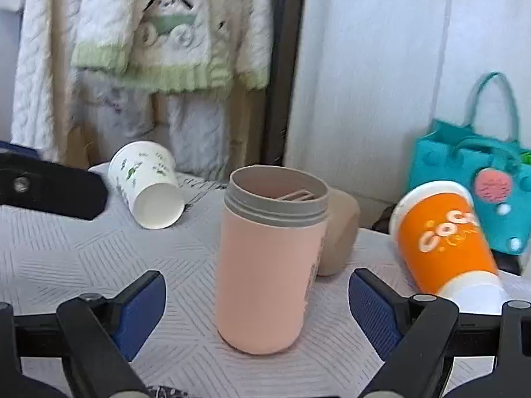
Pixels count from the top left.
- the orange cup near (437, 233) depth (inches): 13
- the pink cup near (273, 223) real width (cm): 6
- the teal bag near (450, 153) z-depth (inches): 31
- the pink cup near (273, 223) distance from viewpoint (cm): 23
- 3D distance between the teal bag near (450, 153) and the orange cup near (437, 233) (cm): 51
